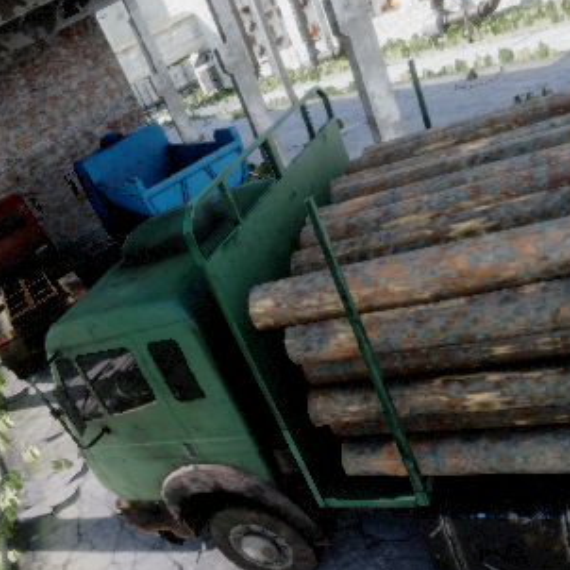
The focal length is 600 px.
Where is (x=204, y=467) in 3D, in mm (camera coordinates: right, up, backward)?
(-790, -1784, -5629)

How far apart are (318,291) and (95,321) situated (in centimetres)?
225

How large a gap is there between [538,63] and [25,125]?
1808 cm

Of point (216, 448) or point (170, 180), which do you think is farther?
point (170, 180)

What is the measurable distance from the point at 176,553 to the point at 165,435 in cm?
280

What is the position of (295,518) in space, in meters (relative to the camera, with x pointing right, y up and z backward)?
(0.09, -2.23, -5.53)

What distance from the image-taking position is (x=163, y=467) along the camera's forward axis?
19.4 ft

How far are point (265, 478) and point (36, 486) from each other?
671cm

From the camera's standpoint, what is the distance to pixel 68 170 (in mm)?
23780

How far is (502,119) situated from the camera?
5.58 m

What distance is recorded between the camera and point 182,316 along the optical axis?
487cm

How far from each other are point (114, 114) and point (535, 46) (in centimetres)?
1585

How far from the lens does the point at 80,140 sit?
78.1 ft

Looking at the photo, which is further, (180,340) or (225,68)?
(225,68)

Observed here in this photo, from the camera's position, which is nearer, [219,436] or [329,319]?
[329,319]

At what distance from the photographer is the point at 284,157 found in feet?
63.8

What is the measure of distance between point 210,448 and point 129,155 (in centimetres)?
1578

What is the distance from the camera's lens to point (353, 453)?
15.6 ft

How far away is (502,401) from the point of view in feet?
13.2

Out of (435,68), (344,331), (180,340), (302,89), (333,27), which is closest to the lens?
(344,331)

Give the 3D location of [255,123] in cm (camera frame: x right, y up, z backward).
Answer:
(-98, 465, -1881)

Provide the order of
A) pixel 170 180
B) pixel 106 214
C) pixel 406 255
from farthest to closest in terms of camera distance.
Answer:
pixel 106 214
pixel 170 180
pixel 406 255

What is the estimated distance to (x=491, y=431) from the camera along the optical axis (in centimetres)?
440
